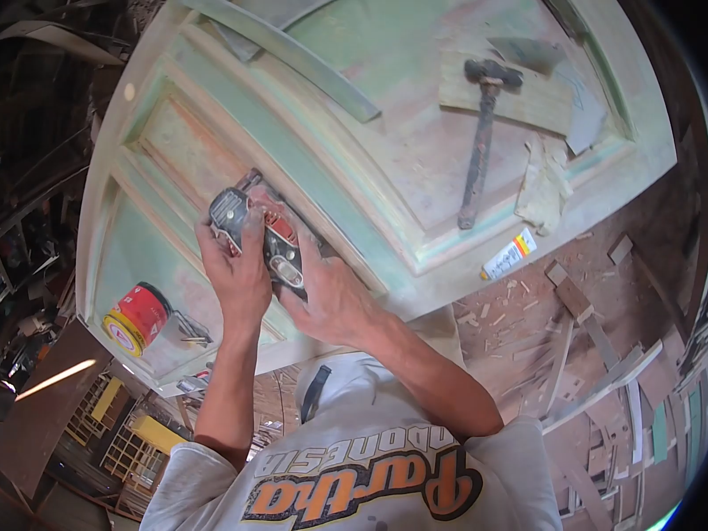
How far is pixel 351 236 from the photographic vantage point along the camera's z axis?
43.4cm

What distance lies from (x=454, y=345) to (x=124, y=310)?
2.724 feet

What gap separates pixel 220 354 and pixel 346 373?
12.91 inches

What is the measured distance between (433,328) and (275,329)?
0.375 metres

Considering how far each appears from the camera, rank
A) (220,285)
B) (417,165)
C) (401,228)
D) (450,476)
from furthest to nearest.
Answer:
(401,228), (417,165), (220,285), (450,476)

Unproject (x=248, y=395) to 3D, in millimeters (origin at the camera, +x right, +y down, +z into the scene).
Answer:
(-145, 183, 329)

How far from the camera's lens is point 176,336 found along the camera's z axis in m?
0.719

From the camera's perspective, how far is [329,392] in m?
0.532

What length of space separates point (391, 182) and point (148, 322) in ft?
2.178

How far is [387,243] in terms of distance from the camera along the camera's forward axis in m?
0.437

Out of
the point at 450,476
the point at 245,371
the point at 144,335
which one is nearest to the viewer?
the point at 450,476

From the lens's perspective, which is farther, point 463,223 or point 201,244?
point 463,223

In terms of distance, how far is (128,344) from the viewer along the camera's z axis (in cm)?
50.9

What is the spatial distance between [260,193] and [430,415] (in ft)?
1.275

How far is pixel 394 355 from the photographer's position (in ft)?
0.983

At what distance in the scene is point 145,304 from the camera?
557 mm

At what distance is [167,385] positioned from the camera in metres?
1.050

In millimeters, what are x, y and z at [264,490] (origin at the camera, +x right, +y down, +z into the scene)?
(-84, 230, 196)

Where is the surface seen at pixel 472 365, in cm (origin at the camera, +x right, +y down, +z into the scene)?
(87.9, 70.8, 176.0)

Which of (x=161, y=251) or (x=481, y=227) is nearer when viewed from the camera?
(x=481, y=227)

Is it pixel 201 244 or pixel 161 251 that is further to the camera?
pixel 161 251

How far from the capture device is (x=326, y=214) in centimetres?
41.3

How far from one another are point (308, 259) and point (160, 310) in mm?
551
